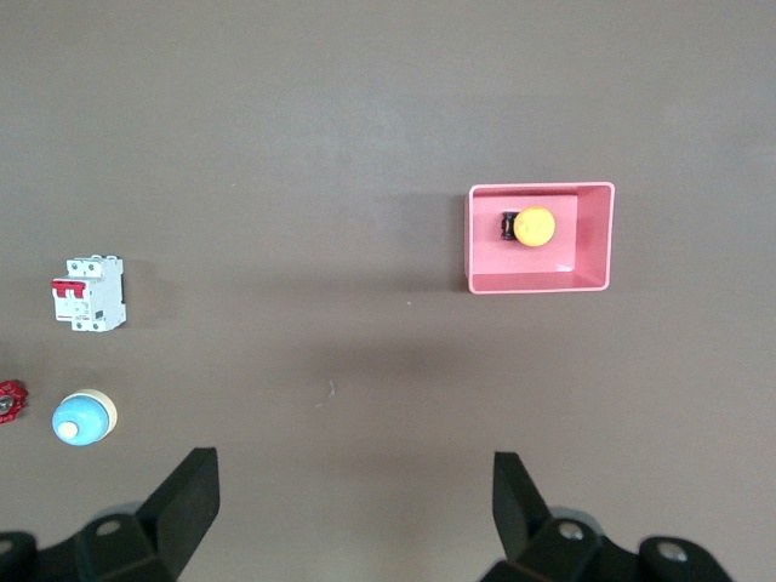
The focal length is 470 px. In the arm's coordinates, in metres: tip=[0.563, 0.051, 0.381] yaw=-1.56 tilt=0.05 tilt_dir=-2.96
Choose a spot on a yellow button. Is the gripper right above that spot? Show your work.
Yellow button: pixel (532, 226)
Where the gripper would land: (375, 290)
Gap right in the image ≈ 0.155 m
Gap up in the image ≈ 0.074 m
Image right, in the arm's axes = (cos(yaw), sin(yaw)) = (cos(-1.56), sin(-1.56)) = (0.011, -1.000)
Image up, in the arm's axes = (-sin(yaw), cos(yaw)) = (1.000, 0.011)
Move = gap right · image right + gap up · image up = 0.155 · (0.011, -1.000) + 0.074 · (1.000, 0.011) = (0.076, -0.154) m
New position = tip + move = (0.563, 0.051) + (0.076, -0.154) = (0.639, -0.103) m
Length of the move = √(0.076² + (-0.154)²) = 0.172 m
Lined up (within 0.02 m)? 0.172 ≥ 0.02, so no
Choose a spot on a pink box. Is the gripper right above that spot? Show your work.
Pink box: pixel (600, 237)
Where the gripper would land: (375, 290)
Gap right in the image ≈ 0.234 m
Gap up in the image ≈ 0.062 m
Image right, in the arm's axes = (cos(yaw), sin(yaw)) = (cos(-1.56), sin(-1.56)) = (0.011, -1.000)
Image up, in the arm's axes = (-sin(yaw), cos(yaw)) = (1.000, 0.011)
Move = gap right · image right + gap up · image up = 0.234 · (0.011, -1.000) + 0.062 · (1.000, 0.011) = (0.065, -0.233) m
New position = tip + move = (0.563, 0.051) + (0.065, -0.233) = (0.628, -0.182) m
Length of the move = √(0.065² + (-0.233)²) = 0.242 m
Lined up (within 0.02 m)? 0.242 ≥ 0.02, so no
